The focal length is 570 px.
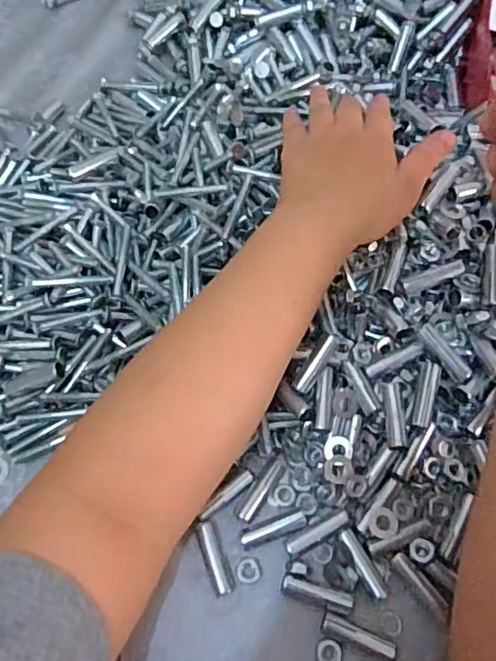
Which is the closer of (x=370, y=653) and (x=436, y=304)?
(x=370, y=653)

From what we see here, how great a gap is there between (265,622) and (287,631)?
0.012 meters

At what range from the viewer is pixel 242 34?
49.2cm

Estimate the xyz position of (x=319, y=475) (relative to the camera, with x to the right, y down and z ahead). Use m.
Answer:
(0.042, 0.086, 0.346)

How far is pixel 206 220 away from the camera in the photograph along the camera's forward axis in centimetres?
37.9

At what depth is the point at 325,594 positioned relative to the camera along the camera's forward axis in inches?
12.42

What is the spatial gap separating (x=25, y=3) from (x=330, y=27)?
30.6 cm

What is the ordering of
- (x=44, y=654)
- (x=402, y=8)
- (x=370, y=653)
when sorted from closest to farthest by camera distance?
(x=44, y=654)
(x=370, y=653)
(x=402, y=8)

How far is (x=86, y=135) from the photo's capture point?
0.454 m

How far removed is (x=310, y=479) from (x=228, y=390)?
0.282 ft

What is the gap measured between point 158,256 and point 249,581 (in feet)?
0.685

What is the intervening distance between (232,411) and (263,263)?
0.081 metres

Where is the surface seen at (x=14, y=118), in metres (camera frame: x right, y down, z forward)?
(-0.201, -0.182, 0.485)

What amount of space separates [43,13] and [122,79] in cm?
13.3

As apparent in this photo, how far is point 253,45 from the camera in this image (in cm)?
48.6

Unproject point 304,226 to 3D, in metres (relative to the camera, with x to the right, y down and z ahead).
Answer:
(0.031, -0.057, 0.317)

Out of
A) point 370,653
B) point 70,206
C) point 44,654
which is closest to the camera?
point 44,654

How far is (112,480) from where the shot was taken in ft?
0.914

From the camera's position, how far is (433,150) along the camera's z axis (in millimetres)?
365

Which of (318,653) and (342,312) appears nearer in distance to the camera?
(318,653)

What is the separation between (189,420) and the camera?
11.67 inches

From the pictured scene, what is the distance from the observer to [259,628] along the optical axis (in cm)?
31.4

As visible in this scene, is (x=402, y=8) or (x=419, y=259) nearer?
(x=419, y=259)
